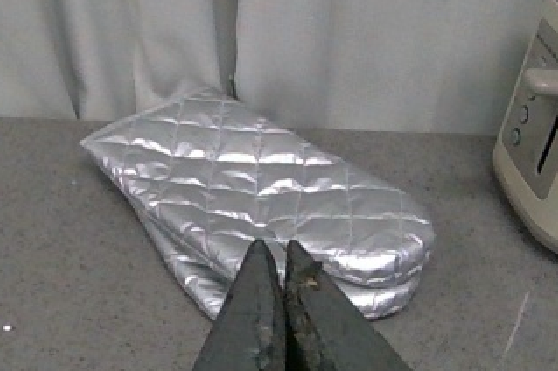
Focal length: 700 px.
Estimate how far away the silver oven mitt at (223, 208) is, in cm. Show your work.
True size ≈ 27.6 cm
Edge pixels: (90, 136), (402, 306)
Size in pixels = sqrt((402 - 90)^2 + (306 - 136)^2) = 355 px
Depth = focal length * true size / size in pixels = 700 * 27.6 / 355 = 54.4 cm
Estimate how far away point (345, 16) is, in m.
0.615
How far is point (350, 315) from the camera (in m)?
0.081
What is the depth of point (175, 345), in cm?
44.5
